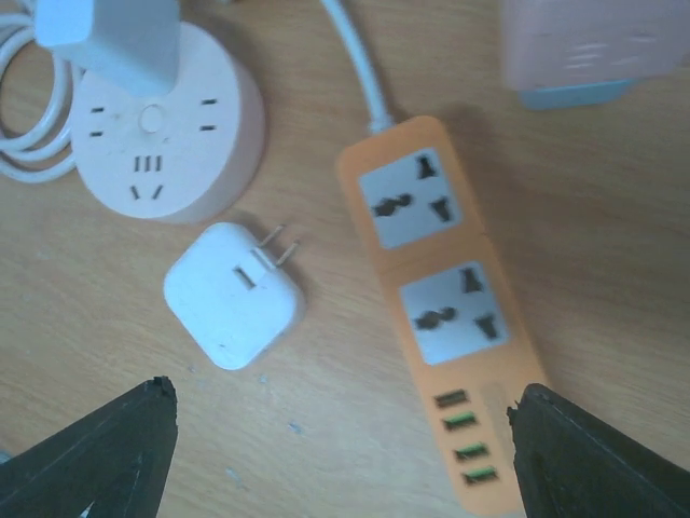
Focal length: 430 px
1. Determine the physical width of the plug located at <231, 294>.
(1) 6.9cm (2) 11.6cm
(1) 6.9cm
2. Is the orange power strip nearer to the camera than the plug located at <231, 294>, or the other way round?
(1) the plug (2) the orange power strip
(2) the orange power strip
3. The plug located at <231, 294> and the orange power strip located at <468, 350>: distance?
(1) 46.9cm (2) 95.0cm (3) 11.4cm (4) 23.2cm
(3) 11.4cm
